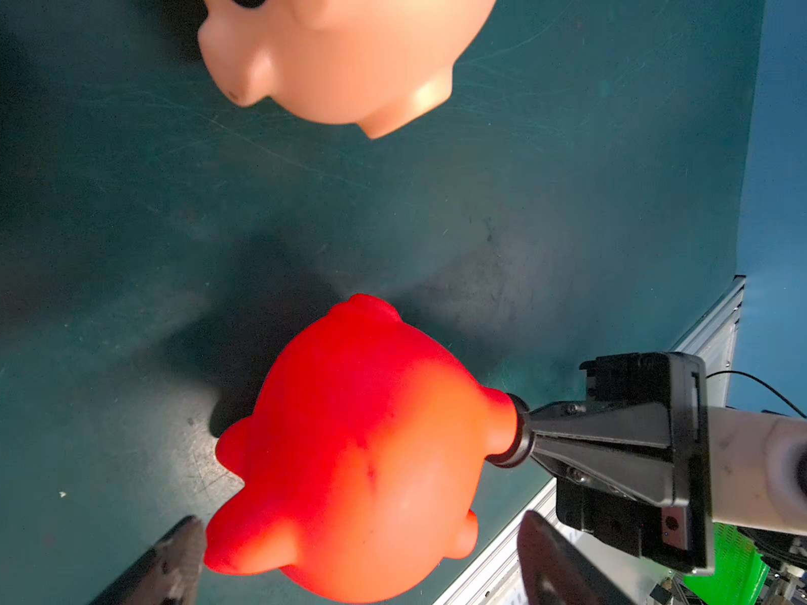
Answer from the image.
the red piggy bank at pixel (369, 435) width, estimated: 11 cm
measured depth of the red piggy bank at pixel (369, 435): 11 cm
